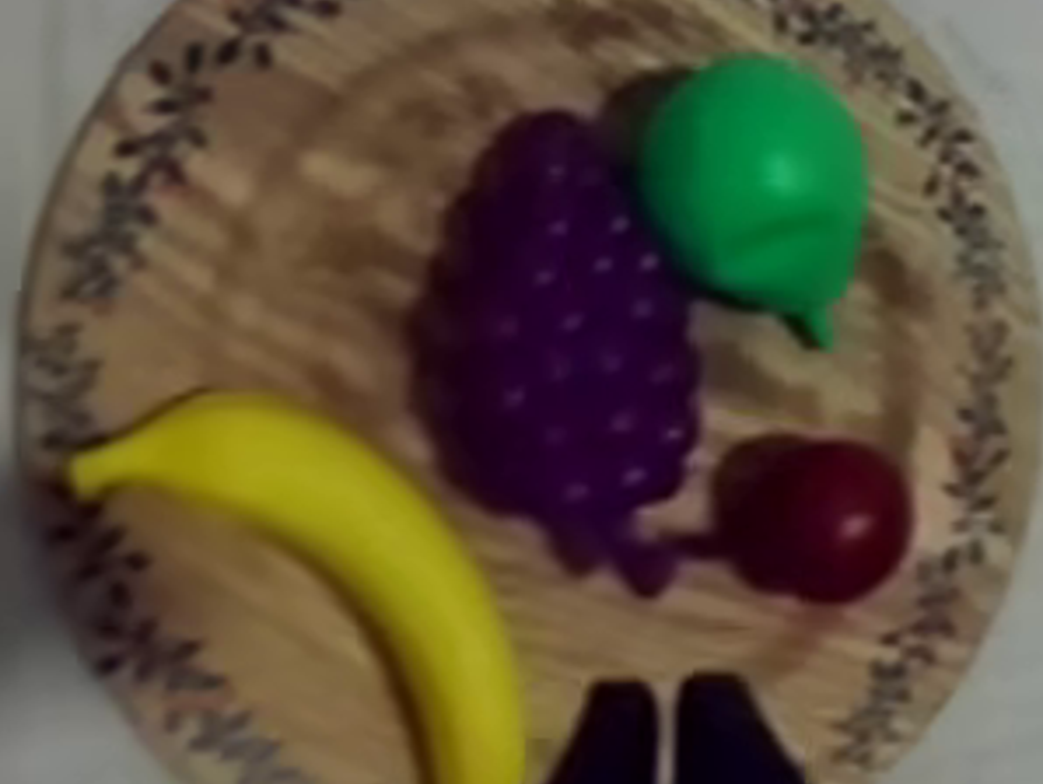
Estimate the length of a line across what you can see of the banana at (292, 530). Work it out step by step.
Real span ~ 13.2 cm
Opposite edges: (164, 415), (522, 738)
Span in pixels = sqrt((522 - 164)**2 + (738 - 415)**2) = 482 px
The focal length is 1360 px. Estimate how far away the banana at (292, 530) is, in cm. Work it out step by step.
Distance = focal length * real span / span in pixels = 1360 * 13.2 / 482 = 37.2 cm
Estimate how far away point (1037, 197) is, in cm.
47.5
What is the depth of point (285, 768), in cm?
37.2
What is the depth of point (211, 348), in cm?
37.5
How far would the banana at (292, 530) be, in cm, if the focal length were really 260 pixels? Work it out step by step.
Distance = focal length * real span / span in pixels = 260 * 13.2 / 482 = 7.1 cm
